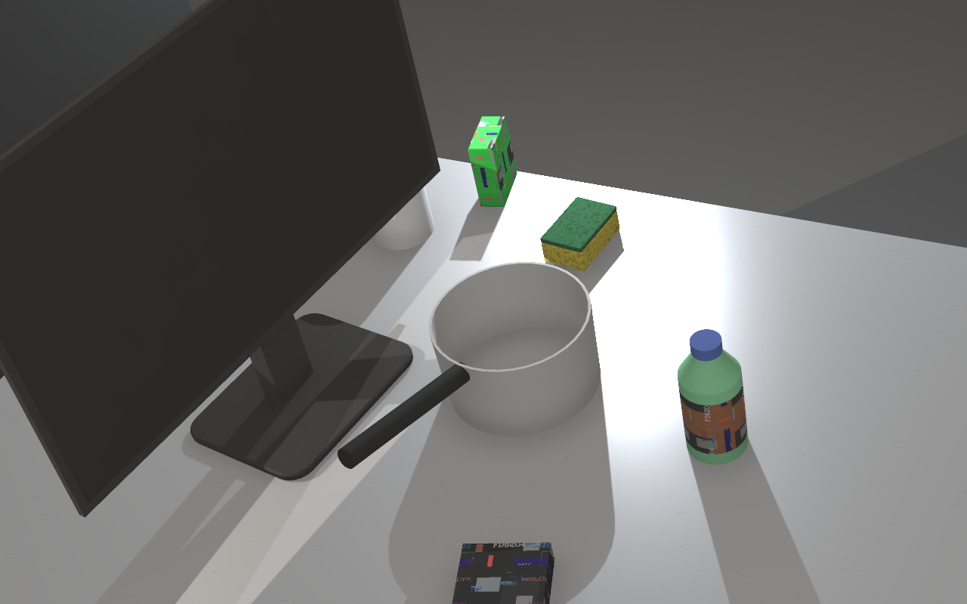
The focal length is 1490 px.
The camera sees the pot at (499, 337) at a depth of 5.4 ft.
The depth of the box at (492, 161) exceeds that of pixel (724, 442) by 1.2 ft.
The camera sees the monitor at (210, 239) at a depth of 4.8 ft.
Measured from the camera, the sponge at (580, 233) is 5.6 ft away.
